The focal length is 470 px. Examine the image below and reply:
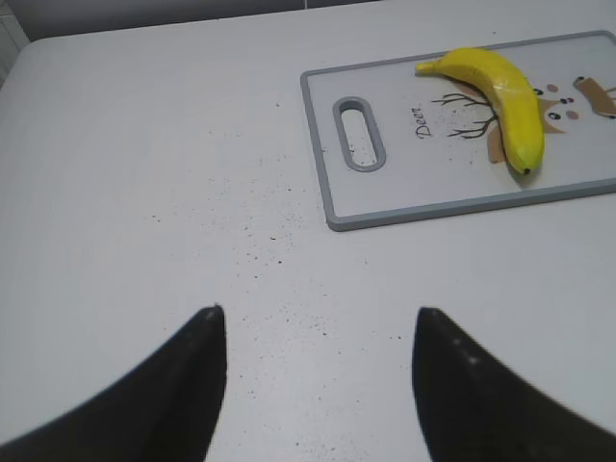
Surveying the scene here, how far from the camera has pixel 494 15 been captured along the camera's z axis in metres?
0.592

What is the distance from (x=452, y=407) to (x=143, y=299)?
33.0 cm

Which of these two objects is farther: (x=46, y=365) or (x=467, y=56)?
(x=467, y=56)

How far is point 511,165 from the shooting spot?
16.36 inches

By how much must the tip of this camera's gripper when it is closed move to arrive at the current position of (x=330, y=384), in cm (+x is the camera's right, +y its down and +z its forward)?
(1.1, 8.4, 20.9)

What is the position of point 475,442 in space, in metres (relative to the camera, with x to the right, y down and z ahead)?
(0.028, 0.039, 0.081)

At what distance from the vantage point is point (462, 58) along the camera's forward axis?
49.1cm

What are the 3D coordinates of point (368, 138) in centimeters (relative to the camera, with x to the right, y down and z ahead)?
(5.7, -7.9, 47.2)

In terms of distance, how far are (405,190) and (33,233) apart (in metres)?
0.336

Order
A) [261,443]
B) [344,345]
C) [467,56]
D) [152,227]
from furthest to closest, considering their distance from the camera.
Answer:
1. [467,56]
2. [152,227]
3. [344,345]
4. [261,443]

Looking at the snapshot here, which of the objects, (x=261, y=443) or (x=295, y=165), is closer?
(x=261, y=443)

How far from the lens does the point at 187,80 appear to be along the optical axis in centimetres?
55.2

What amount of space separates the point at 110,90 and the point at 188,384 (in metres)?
0.537

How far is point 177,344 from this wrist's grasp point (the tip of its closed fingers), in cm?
3.9

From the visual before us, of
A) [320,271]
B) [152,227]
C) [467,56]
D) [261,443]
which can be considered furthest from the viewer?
[467,56]

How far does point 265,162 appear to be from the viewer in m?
0.464

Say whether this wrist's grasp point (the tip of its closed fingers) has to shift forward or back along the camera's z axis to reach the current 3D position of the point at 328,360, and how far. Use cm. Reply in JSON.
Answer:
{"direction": "forward", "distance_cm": 22.0}

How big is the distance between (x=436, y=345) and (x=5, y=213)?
465 millimetres

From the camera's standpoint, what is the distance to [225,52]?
581 millimetres

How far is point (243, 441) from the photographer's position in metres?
0.311

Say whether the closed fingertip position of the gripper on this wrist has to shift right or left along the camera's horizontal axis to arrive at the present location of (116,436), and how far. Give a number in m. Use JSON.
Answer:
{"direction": "left", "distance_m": 0.029}

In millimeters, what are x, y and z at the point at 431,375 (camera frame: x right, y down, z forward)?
(27, 35, 105)

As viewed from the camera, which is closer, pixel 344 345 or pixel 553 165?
pixel 344 345

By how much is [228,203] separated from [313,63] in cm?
22.3

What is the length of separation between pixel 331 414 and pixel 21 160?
0.401 meters

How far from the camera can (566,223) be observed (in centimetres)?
39.8

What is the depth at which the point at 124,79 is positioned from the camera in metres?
0.562
